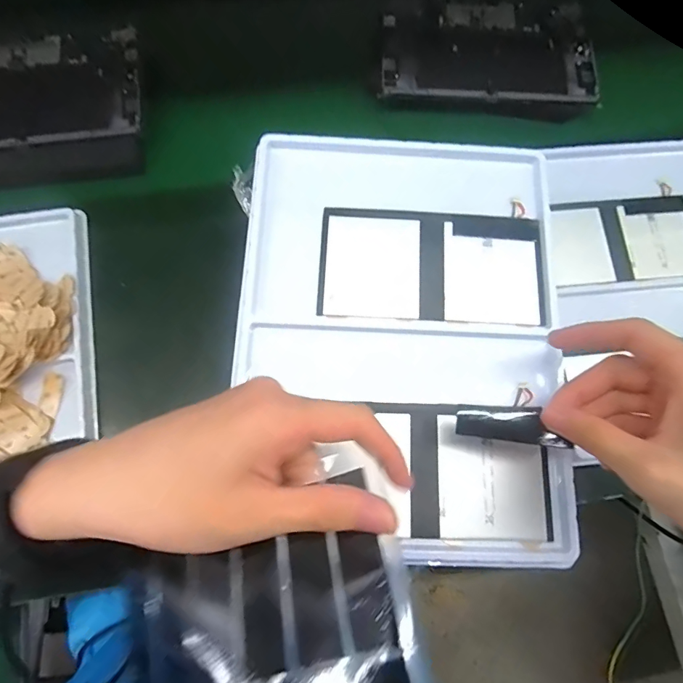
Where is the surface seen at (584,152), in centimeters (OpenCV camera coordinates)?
(26.1, -20.2, 45.7)

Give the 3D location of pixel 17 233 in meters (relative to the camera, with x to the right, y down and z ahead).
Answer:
(-0.339, -0.112, 0.456)

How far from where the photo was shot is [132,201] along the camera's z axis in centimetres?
47.9

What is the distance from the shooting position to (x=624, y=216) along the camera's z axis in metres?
0.445

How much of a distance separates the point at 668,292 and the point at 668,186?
0.403 ft

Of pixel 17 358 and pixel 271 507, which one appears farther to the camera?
pixel 17 358

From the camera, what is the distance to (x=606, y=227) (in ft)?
1.450

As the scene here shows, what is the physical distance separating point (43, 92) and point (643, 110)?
0.707 m

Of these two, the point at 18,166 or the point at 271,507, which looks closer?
the point at 271,507

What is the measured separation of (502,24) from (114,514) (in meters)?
0.661

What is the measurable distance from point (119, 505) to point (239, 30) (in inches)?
24.09

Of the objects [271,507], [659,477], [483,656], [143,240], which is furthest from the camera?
[483,656]

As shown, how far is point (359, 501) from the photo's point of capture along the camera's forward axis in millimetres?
170

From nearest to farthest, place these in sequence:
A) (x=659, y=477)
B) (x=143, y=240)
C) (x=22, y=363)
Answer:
(x=659, y=477), (x=22, y=363), (x=143, y=240)

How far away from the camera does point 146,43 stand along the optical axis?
525mm

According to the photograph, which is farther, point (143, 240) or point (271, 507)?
point (143, 240)

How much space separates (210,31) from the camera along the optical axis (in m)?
0.557

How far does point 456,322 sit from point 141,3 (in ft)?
1.895

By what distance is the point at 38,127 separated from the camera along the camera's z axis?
1.570ft

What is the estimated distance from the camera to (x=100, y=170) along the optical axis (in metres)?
0.483

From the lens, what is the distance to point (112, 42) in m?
0.514

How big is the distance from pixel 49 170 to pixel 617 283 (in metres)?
0.617

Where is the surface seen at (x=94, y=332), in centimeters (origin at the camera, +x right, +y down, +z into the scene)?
(-24.1, -0.8, 42.2)
